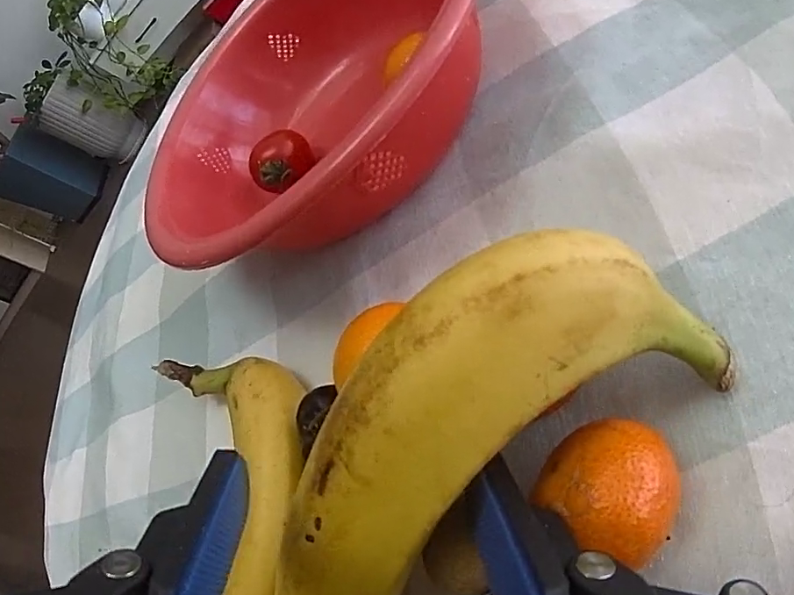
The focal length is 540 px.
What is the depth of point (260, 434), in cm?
18.5
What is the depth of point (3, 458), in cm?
246.4
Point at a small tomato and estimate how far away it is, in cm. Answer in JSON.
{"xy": [280, 161], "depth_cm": 24.6}
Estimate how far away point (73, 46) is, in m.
1.774
